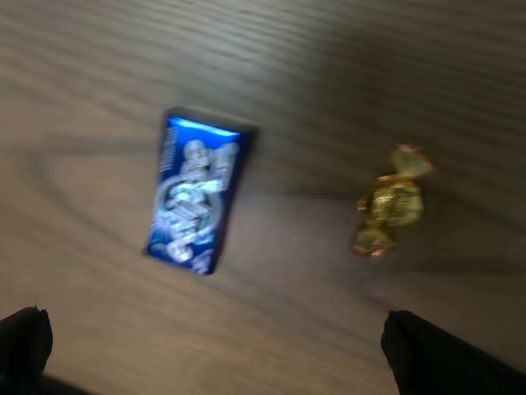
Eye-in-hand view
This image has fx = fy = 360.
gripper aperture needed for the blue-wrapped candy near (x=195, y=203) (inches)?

~1.5 inches

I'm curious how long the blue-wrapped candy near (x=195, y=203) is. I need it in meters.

~0.079 meters

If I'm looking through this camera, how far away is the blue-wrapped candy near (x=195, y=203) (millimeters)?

~173 millimeters

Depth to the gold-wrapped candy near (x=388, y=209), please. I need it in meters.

~0.156 meters

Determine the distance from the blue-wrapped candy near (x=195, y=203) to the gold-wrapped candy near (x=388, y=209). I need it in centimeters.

~8.7 centimeters

